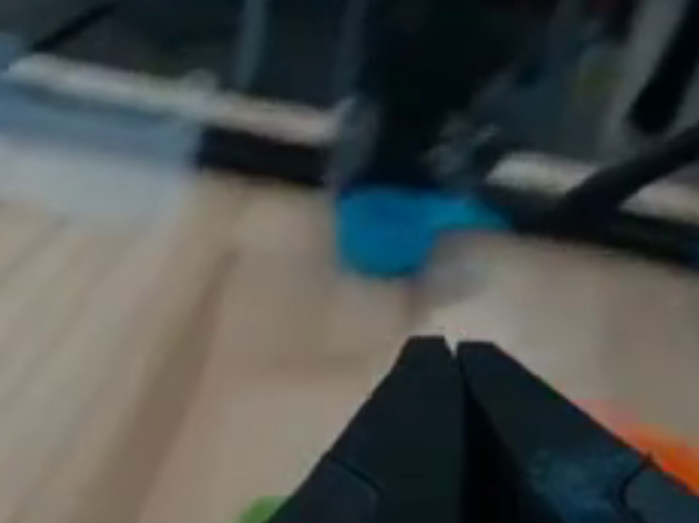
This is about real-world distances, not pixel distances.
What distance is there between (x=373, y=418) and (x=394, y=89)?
2.243 feet

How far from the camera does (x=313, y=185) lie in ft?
2.702

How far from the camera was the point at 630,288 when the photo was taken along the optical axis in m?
0.760

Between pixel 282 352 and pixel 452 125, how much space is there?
272mm

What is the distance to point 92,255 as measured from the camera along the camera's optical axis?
672 mm

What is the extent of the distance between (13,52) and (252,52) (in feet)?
8.552

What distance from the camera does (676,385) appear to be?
64.6 centimetres

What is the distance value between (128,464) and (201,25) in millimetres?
3500

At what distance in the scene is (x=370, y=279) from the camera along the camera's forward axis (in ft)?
2.316

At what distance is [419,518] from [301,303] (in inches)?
23.37

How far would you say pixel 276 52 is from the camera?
356.7 cm

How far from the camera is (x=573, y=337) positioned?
26.67 inches

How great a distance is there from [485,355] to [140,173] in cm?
71.6

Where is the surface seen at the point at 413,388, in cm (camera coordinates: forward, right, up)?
(9.2, 0.6, -1.2)

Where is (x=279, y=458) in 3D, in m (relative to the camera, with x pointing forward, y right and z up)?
(0.517, -0.036, -0.102)

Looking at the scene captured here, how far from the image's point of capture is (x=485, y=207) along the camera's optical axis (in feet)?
2.640

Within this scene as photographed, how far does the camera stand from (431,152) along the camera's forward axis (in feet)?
2.566

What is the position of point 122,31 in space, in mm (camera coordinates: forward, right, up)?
(3715, -858, 875)
